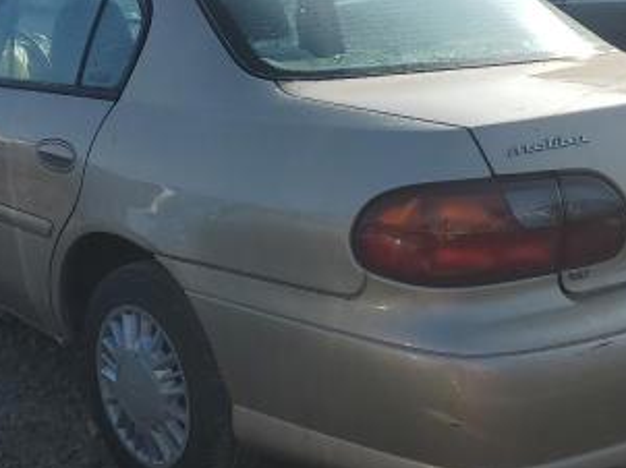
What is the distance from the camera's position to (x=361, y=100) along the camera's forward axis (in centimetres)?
244

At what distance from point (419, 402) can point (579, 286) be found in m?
0.42

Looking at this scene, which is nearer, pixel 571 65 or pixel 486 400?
pixel 486 400

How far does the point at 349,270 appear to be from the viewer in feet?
7.28

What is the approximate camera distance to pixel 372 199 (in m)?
2.18

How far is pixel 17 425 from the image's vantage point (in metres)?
3.46

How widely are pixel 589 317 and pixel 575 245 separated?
15cm

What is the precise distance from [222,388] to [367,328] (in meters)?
0.58

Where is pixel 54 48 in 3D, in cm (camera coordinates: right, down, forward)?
(-78, -56, 322)

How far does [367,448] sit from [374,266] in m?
0.41

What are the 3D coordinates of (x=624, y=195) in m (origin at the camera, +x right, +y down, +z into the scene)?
(0.67, -0.08, 2.27)

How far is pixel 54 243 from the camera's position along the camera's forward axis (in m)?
3.08

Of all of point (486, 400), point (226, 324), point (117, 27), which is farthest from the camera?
point (117, 27)

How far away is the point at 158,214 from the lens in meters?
2.64

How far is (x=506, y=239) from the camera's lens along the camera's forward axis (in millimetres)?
2145

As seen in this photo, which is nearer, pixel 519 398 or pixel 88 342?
pixel 519 398

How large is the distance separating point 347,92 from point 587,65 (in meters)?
0.81

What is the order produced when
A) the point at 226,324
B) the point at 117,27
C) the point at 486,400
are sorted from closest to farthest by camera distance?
the point at 486,400, the point at 226,324, the point at 117,27

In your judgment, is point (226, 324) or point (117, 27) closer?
point (226, 324)

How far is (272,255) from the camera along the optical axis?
7.70ft

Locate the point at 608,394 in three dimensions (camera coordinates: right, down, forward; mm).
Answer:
(614, 334, 2208)

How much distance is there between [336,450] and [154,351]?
680 mm

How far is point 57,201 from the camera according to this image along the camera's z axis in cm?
303
